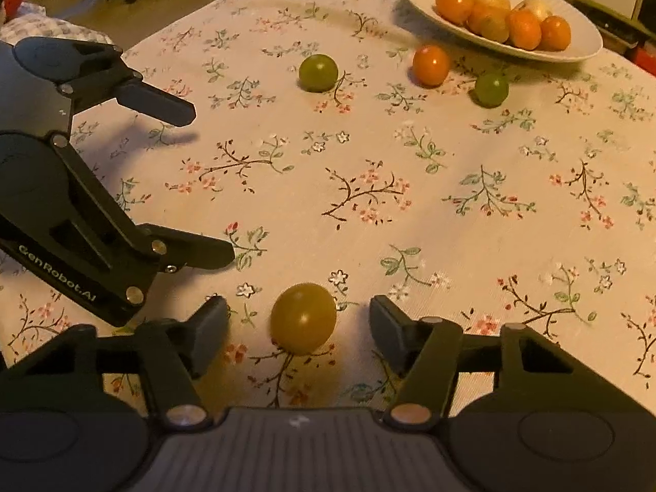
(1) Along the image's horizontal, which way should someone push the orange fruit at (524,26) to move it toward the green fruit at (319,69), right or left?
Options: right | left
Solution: left
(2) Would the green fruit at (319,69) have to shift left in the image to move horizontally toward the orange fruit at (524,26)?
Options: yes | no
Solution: no
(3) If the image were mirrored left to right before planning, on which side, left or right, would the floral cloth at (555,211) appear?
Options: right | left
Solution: left
